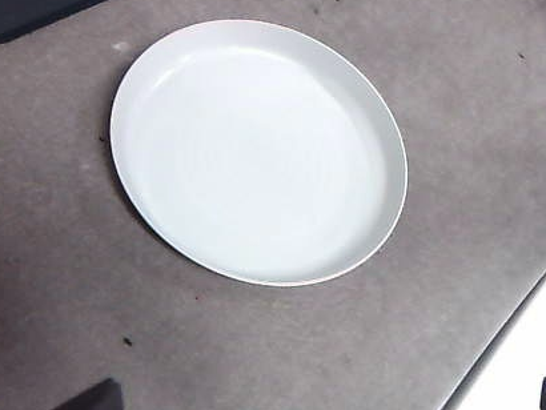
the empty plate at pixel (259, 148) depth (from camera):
16 in
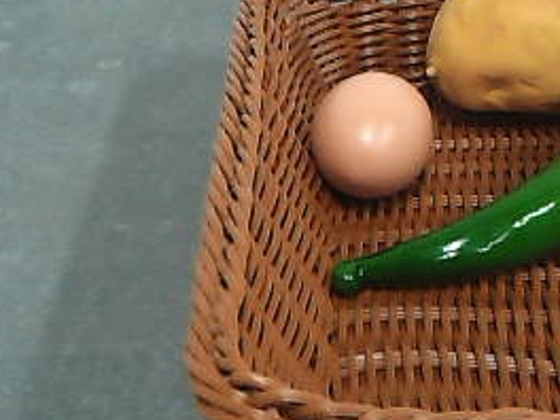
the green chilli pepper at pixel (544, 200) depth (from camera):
12 in
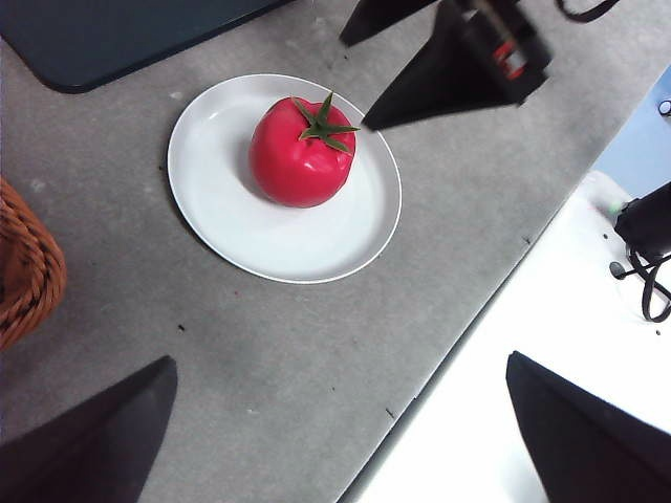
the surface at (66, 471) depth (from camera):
3 in
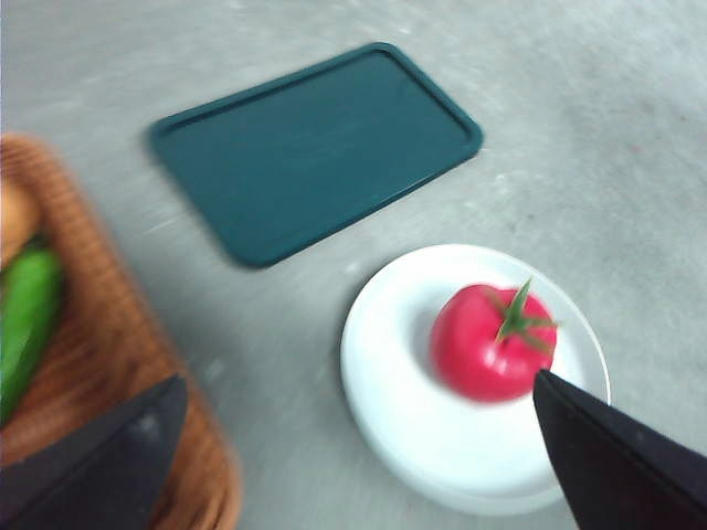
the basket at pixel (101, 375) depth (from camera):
12 in
